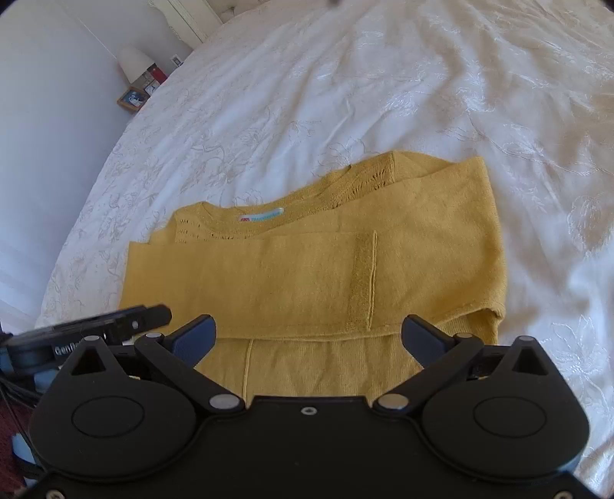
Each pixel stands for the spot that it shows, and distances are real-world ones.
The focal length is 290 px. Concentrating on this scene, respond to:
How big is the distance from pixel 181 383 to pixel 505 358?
0.294 ft

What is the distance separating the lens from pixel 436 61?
0.322 metres

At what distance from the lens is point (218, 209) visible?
0.354m

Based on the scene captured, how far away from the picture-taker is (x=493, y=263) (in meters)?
0.181

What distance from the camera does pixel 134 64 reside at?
1236 mm

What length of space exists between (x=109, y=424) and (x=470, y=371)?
0.097m

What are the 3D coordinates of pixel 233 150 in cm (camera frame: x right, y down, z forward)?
(-11.7, -15.7, 40.9)

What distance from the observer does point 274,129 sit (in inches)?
15.19

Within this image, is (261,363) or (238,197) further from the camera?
(238,197)

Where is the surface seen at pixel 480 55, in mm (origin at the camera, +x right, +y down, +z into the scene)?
(251, -290, 288)

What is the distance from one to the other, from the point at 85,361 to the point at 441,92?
0.394 meters

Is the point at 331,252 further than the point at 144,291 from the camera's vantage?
No

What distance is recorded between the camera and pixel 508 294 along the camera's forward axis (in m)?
0.169

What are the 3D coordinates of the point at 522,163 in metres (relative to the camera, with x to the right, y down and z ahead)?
(0.196, -0.081, 0.200)

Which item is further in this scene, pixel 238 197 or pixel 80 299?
pixel 80 299

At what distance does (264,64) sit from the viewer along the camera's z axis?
0.564 metres

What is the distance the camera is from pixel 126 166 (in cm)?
63.8

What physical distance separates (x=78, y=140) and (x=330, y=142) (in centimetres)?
167.6

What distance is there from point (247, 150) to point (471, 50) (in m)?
0.384

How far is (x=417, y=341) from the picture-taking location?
0.109m

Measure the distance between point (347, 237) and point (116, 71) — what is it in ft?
6.893

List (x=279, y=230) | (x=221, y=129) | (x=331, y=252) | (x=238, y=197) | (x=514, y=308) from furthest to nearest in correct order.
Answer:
1. (x=221, y=129)
2. (x=238, y=197)
3. (x=279, y=230)
4. (x=331, y=252)
5. (x=514, y=308)

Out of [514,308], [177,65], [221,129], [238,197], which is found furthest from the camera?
[177,65]
